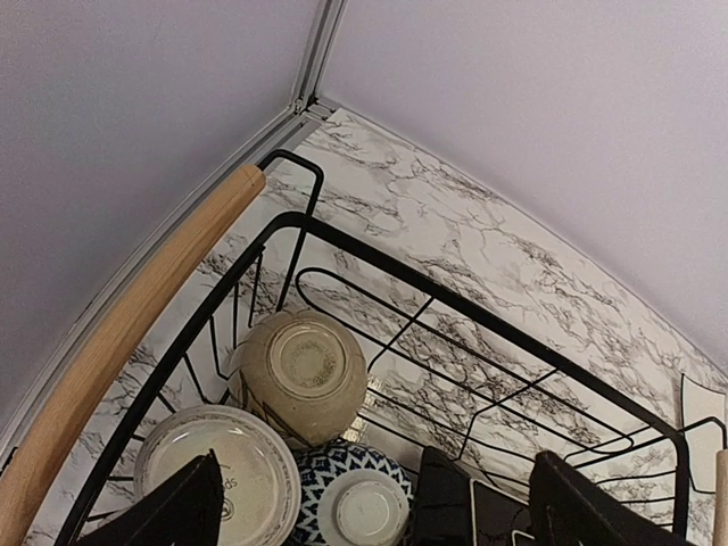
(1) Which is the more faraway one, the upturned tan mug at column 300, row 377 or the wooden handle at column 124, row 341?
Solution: The upturned tan mug.
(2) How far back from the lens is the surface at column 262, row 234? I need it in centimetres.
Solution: Around 23.0 cm.
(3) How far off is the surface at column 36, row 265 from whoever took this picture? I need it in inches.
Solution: Around 9.5 in.
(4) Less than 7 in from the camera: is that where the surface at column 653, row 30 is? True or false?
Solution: False.
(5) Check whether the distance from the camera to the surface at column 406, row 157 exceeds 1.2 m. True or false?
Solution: False.
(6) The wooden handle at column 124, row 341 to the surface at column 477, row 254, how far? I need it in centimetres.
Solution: Around 45.2 cm.
